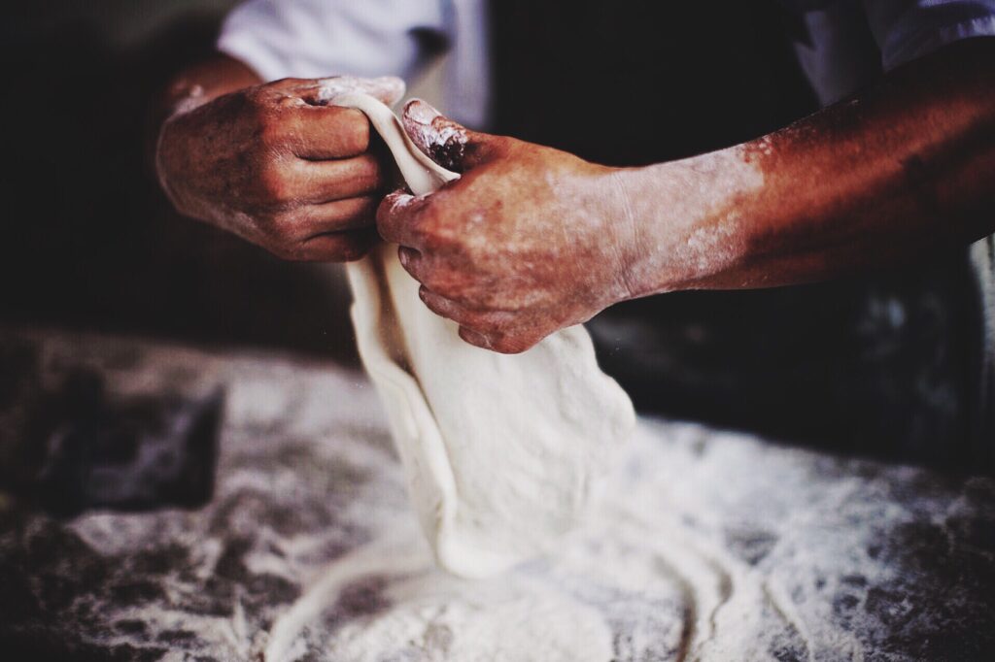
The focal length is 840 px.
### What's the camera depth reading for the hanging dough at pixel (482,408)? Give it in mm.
~364mm

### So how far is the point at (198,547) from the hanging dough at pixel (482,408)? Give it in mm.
~171mm

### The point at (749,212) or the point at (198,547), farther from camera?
the point at (198,547)

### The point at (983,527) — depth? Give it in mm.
~419mm

